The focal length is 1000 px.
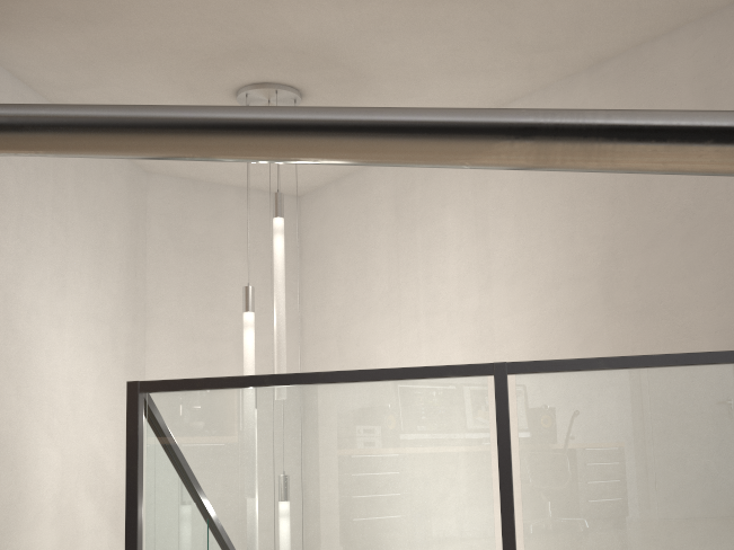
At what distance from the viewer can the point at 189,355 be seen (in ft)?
23.1

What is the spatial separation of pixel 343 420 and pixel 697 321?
70.6 inches

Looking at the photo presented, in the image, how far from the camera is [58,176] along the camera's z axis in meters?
5.80

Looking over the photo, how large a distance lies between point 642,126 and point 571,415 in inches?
150

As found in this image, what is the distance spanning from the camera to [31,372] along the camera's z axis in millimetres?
5352

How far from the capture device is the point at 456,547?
3.91m

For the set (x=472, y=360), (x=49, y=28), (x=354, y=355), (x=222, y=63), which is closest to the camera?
(x=49, y=28)

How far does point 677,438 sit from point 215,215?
4340 mm

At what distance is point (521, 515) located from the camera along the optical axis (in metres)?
5.50

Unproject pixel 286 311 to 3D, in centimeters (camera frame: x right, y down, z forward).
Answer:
(-59, 28, 755)

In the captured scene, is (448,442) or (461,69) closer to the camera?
(448,442)

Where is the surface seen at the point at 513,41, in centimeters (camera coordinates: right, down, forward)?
(74, -118, 503)

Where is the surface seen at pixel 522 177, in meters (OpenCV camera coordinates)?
(0.90, -0.56, 5.74)

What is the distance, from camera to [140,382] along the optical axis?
424cm

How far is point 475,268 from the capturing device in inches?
237

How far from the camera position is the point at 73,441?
18.9ft

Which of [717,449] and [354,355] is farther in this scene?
[354,355]

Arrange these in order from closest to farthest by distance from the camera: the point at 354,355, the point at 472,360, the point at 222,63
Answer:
the point at 222,63 → the point at 472,360 → the point at 354,355

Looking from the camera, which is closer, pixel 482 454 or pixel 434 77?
pixel 482 454

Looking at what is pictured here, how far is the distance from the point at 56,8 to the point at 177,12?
1.72 feet

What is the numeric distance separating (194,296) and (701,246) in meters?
3.75

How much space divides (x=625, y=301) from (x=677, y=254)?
1.28 ft

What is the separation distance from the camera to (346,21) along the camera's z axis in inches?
189
